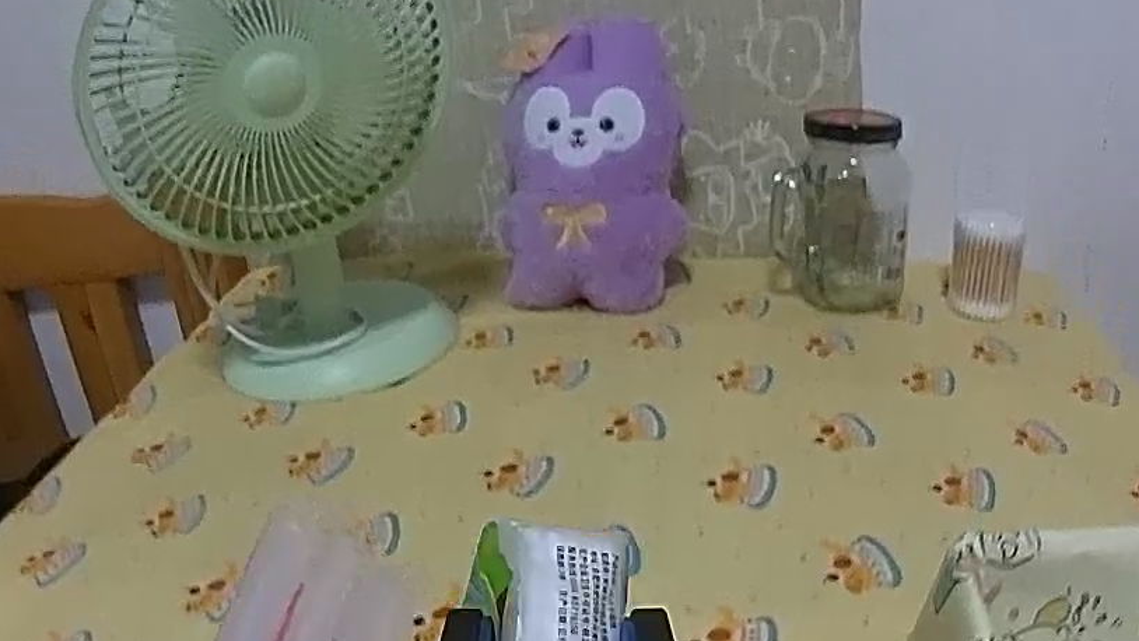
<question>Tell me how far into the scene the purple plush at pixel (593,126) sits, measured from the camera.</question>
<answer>23.3in</answer>
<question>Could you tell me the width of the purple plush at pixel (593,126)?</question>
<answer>4.7in</answer>
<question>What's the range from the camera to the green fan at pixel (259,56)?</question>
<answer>15.7in</answer>
